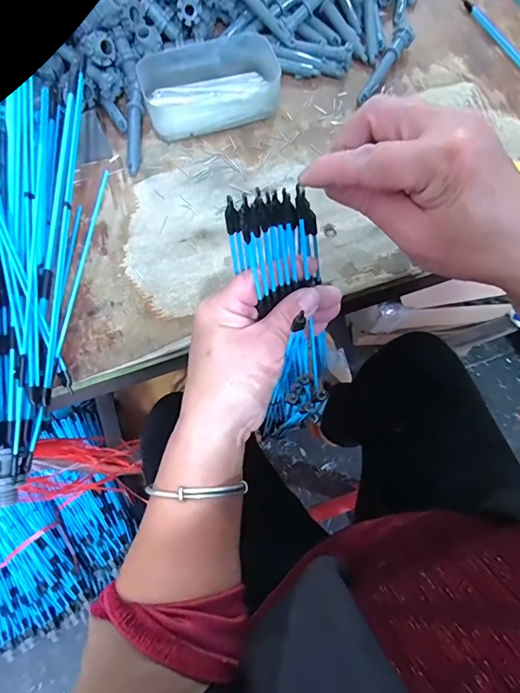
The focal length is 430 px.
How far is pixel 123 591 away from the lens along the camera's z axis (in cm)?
24.3

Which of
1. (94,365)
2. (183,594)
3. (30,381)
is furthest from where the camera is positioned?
(94,365)

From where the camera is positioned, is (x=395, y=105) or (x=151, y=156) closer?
(x=395, y=105)

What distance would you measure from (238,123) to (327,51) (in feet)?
0.383

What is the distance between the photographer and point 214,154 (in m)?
0.386

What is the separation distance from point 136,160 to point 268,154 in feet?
0.379

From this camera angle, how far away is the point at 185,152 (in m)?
0.387

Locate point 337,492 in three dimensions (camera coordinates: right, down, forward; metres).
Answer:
(0.192, 0.361, 1.063)

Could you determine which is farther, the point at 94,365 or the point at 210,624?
the point at 94,365

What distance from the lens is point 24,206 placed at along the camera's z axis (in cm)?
30.3

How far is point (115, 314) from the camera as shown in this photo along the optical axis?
1.094 feet

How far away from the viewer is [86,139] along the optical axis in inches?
14.64

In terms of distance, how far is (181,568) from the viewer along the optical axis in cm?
24.2

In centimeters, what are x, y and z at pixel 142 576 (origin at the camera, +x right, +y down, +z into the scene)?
(-6.7, 13.0, 24.5)

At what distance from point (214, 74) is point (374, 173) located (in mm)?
295

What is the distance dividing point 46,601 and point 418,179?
3.048ft

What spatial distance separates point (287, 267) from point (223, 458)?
0.397ft

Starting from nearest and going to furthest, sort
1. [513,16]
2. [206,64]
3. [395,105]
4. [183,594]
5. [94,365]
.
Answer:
[395,105], [183,594], [94,365], [206,64], [513,16]

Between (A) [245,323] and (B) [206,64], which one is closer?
(A) [245,323]

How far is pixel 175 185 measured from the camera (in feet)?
1.232

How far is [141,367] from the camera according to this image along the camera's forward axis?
12.96 inches

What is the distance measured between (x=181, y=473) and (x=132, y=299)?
15.2 cm

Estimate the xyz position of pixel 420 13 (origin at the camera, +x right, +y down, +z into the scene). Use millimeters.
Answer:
(171, -354, 458)
